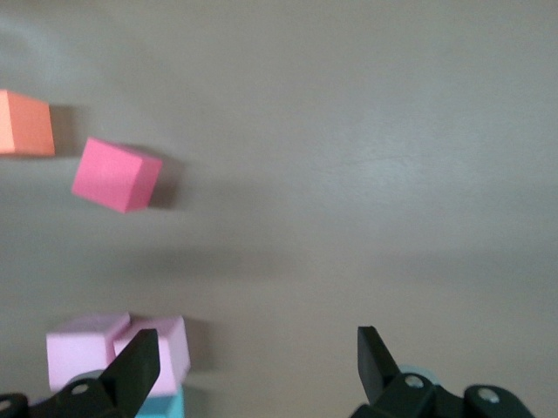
Guess how far the spot at (439, 286) is from the lens. In inches, please. Digits only. -> 16.2
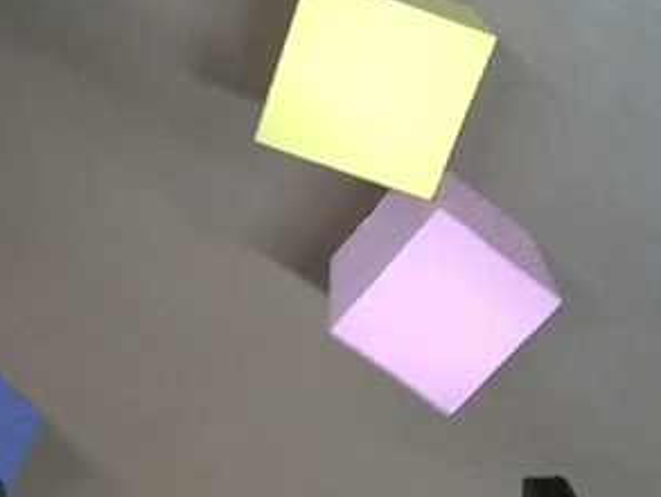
Guess how far the spot at (571, 73) is from the lens. In inches, please. Digits only. -> 13.5
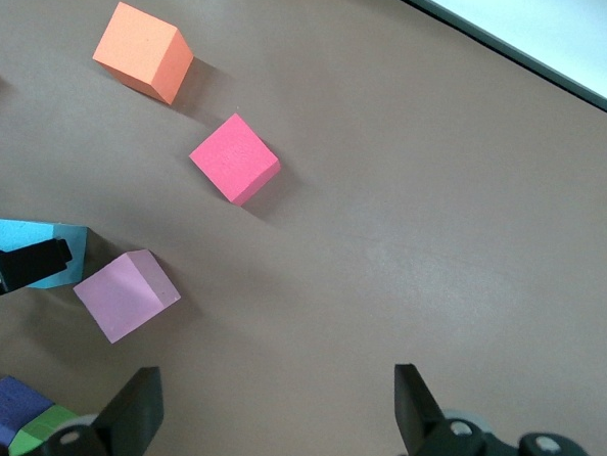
Guess how far the spot at (221, 86) is from the lens. In inches, please. Digits only. -> 16.8
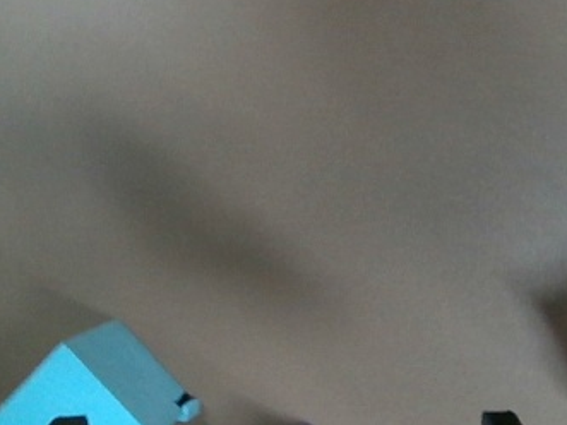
Guess how far the spot at (298, 348) is from the lens. In inches, please. Digits only. -> 13.5
